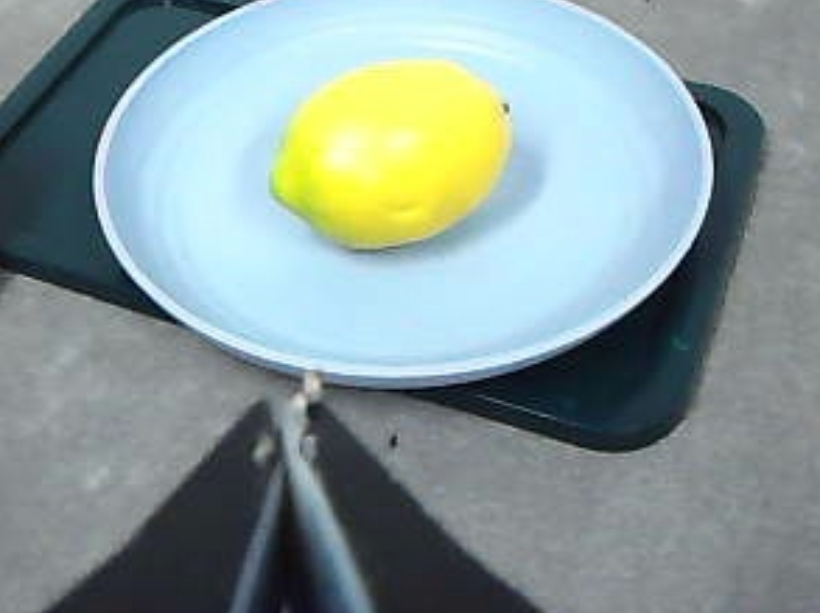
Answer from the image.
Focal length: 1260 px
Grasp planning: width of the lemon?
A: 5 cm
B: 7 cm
B
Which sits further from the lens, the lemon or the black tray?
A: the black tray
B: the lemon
A
